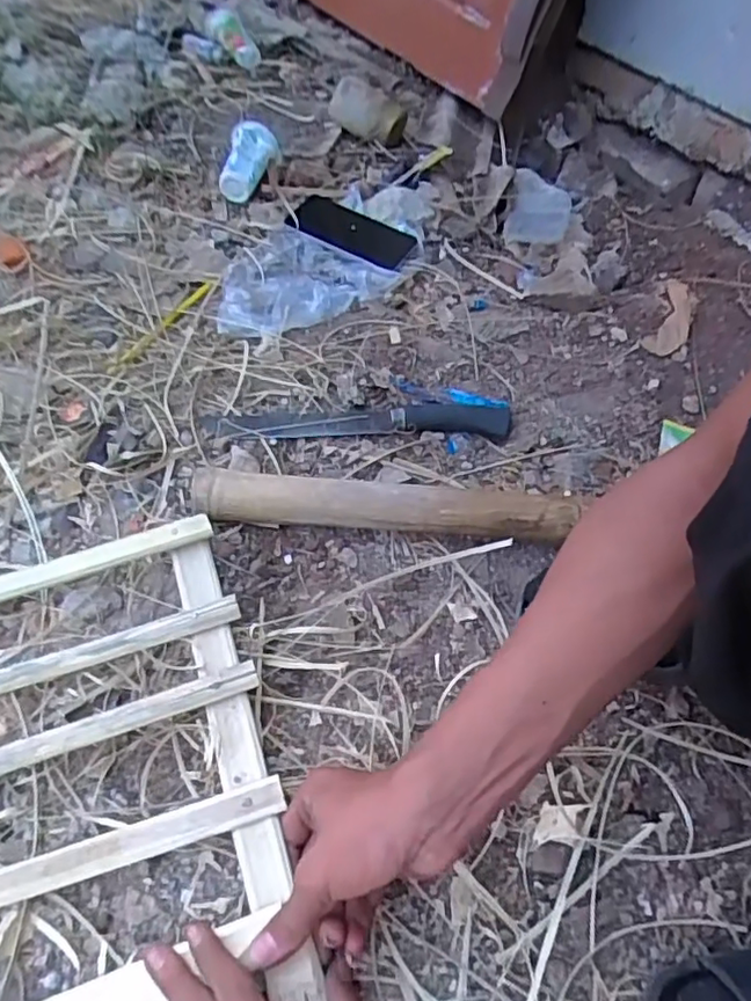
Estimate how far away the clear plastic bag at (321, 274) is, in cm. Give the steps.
Edge pixels: (216, 326), (432, 209)
True size ≈ 30.4 cm
Size in the image = sqrt((432 - 216)^2 + (326 - 209)^2) = 246 px
Focal length ≈ 670 px
Distance from the camera = focal length * true size / size in the image = 670 * 30.4 / 246 = 82.8 cm
